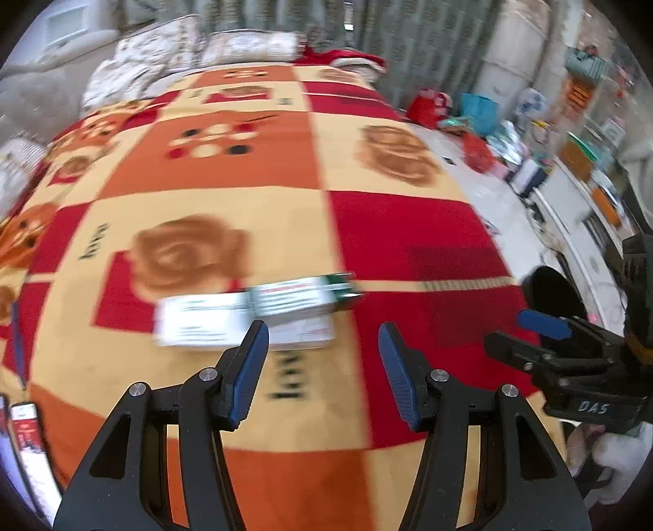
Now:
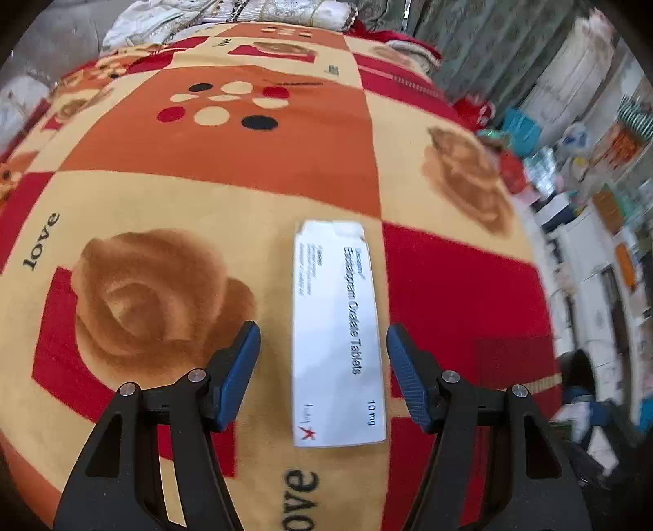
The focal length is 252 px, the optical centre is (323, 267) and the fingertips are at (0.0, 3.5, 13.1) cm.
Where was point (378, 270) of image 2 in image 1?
[325, 215]
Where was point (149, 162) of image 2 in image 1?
[169, 184]
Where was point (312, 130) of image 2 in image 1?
[275, 148]
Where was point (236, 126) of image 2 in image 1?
[224, 154]
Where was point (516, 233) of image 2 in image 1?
[444, 183]
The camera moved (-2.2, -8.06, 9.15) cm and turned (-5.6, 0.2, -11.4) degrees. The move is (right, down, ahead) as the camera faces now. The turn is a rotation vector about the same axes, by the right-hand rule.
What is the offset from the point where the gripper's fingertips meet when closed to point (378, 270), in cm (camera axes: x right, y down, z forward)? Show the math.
Match in image 1: (325, 215)
Lens distortion: small
Corrected for the turn = (325, 215) rotated by (5.6, -0.2, 11.4) degrees = (337, 190)
Shift in y = 190 − 270 = -80 px
Pixels from centre = 190 − 267 = -77 px
Depth = (focal length × move down − pixels from centre × move ahead) / shift = (252 × (-8.06) − (-77) × 9.15) / (-80) = (-2031.12 − (-704.55)) / (-80) = -1326.57 / (-80) = 16.6 cm
Right of the camera = (x − centre x) × depth / focal length = (378 − 323) × 16.6 / 252 = 3.6 cm
Down from the camera = (y − centre y) × depth / focal length = (270 − 267) × 16.6 / 252 = 0.2 cm
Offset = (right, down, depth) − fingertips = (3.6, 0.2, 16.6) − (0.0, 3.5, 13.1) = (3.6, -3.3, 3.5) cm
Between the fingers? no
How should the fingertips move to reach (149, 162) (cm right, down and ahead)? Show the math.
Match in image 1: (169, 184)
Lens distortion: too large to triangulate
Estimated depth ≈ 16.0 cm
Right of the camera ≈ -14.5 cm
Down from the camera ≈ -8.8 cm
Offset = (right, down, depth) − fingertips = (-14.5, -8.8, 16.0) − (0.0, 3.5, 13.1) = (-14.5, -12.3, 2.9) cm
Between the fingers? no
